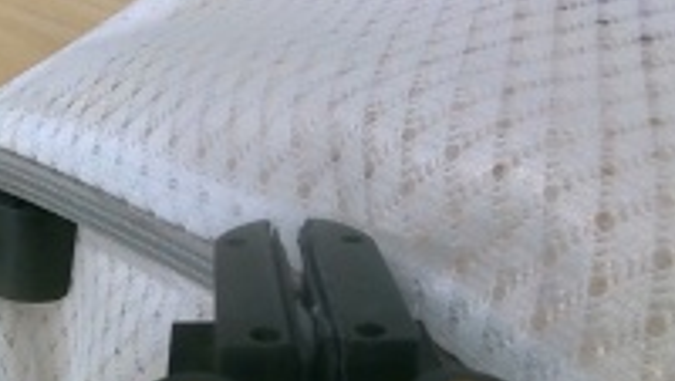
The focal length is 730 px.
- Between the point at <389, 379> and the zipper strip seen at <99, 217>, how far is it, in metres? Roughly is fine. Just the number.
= 0.06
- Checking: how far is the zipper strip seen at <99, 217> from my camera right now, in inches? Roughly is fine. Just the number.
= 5
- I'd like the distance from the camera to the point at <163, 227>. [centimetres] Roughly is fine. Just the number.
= 11
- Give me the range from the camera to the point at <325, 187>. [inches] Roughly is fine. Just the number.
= 4
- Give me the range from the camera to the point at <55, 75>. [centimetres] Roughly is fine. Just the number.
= 14
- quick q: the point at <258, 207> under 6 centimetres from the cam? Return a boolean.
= False
